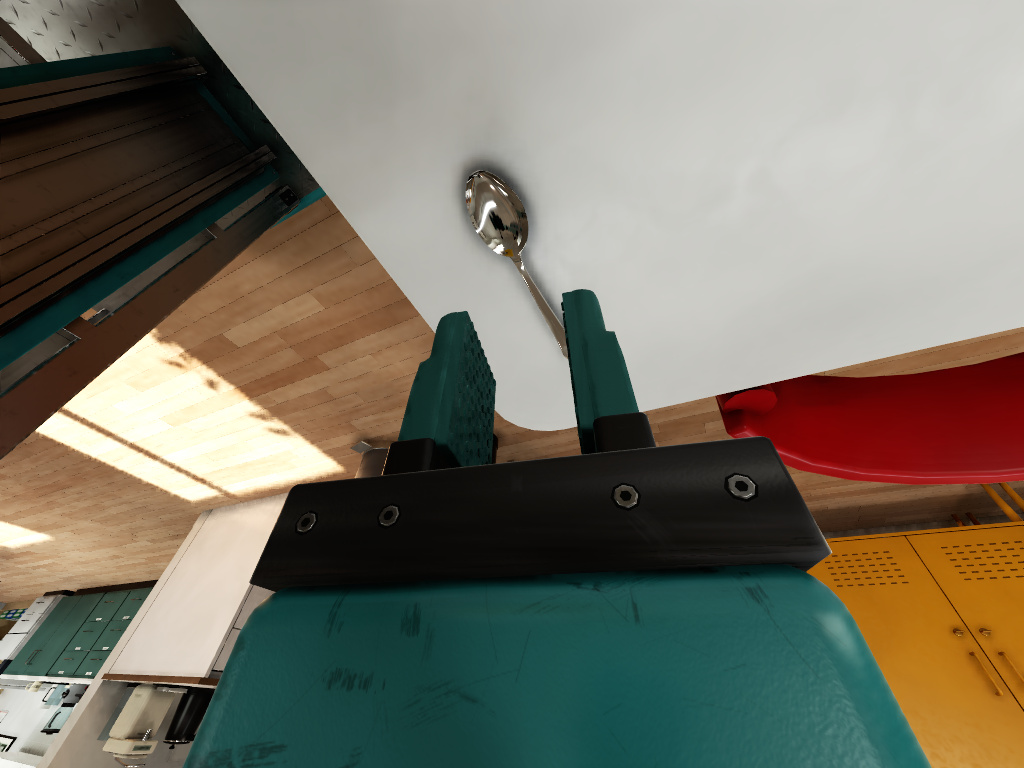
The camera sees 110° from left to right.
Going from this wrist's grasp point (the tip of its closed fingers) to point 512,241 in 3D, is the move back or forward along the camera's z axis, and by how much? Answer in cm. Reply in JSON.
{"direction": "forward", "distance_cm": 6.9}

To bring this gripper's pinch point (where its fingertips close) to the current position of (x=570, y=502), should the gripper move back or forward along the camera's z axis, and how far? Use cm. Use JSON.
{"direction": "back", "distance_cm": 6.9}

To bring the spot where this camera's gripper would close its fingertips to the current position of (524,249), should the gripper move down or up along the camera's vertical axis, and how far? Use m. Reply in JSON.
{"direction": "up", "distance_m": 0.063}

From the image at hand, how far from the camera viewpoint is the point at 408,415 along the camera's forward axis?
93mm

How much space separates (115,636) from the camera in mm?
3621

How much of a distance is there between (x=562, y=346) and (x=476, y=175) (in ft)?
0.407

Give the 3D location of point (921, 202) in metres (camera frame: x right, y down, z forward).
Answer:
(0.205, -0.091, 0.180)

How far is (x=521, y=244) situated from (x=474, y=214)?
0.029 m

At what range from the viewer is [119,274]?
0.465 m

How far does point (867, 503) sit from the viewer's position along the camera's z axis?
1.942 metres

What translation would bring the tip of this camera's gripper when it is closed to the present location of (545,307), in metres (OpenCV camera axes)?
(0.017, -0.034, 0.097)

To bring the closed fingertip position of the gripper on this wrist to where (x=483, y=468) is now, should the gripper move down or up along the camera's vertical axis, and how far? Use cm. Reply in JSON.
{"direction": "down", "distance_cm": 3.1}

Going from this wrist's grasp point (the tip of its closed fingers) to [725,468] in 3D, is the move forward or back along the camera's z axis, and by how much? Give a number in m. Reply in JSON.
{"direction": "back", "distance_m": 0.071}

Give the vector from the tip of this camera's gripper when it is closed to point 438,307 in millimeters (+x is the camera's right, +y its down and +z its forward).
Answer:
(-54, -37, 112)

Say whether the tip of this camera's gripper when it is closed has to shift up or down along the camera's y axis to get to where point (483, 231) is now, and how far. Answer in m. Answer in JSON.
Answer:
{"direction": "up", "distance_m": 0.068}

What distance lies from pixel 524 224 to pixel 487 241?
0.022 meters

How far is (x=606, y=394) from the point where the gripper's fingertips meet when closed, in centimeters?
5.4

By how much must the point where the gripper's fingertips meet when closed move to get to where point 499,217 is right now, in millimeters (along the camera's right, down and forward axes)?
(-11, -75, 64)

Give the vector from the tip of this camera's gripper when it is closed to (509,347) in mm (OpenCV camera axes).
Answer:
(-6, -12, 135)

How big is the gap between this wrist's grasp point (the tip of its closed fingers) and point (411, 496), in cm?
7.5
